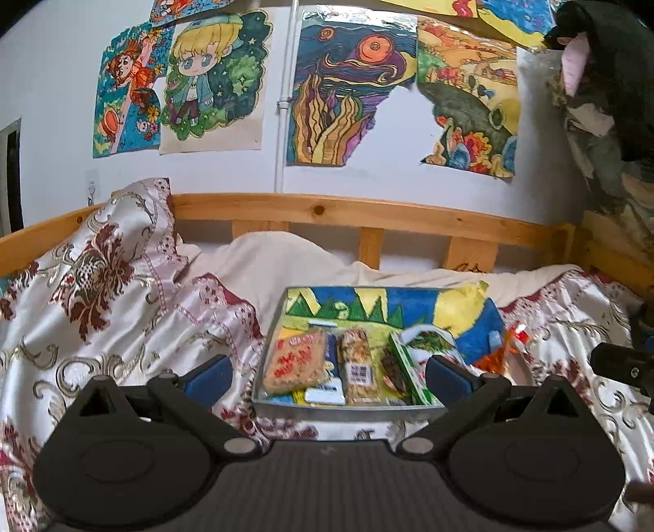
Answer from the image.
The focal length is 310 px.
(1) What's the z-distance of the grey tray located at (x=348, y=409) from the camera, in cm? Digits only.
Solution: 31.2
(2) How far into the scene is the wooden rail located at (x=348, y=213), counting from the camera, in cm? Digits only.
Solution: 57.7
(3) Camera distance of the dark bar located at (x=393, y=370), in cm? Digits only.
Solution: 37.5
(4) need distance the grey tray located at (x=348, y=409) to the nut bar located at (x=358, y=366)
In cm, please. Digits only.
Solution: 6.5
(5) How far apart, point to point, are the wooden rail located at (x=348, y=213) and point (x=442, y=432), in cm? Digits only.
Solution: 54.3
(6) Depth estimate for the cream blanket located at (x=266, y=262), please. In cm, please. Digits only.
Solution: 53.0
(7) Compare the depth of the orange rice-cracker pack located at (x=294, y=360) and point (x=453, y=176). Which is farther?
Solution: point (x=453, y=176)
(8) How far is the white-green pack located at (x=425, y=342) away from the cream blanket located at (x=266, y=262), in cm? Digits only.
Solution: 30.2
